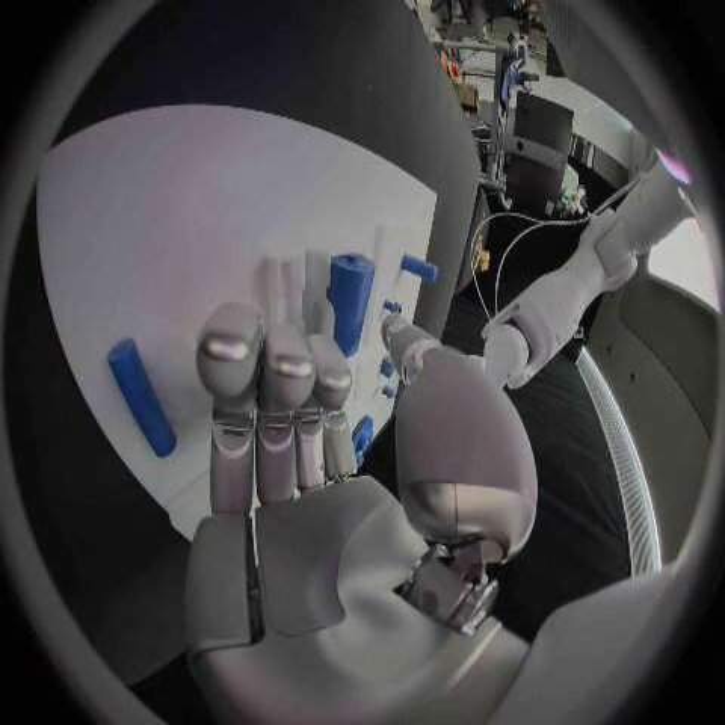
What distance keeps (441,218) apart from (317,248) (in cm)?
28.9

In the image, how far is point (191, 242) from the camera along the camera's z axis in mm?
70

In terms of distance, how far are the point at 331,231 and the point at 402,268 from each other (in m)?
0.13

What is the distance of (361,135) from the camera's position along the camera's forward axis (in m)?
0.12

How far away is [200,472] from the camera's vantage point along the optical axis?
11.2 cm

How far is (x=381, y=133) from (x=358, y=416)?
0.29 metres

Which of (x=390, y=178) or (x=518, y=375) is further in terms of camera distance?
(x=518, y=375)

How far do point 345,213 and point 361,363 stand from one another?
14.3cm

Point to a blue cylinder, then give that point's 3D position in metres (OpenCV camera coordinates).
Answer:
(352, 299), at (-0.003, -0.034, 0.137)

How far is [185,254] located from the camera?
0.07 m

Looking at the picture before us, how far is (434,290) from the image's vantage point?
42.1 centimetres

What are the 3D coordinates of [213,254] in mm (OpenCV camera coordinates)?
(-71, -43, 81)

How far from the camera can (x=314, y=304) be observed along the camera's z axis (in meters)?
0.15

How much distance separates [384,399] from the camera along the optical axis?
388 mm

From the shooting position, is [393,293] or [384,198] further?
[393,293]

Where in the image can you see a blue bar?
(139,396)

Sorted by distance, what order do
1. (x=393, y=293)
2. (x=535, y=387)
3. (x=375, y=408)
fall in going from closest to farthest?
(x=393, y=293), (x=375, y=408), (x=535, y=387)

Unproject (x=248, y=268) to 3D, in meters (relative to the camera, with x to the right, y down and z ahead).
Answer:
(-0.060, -0.042, 0.099)

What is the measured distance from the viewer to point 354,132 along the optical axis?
114 millimetres
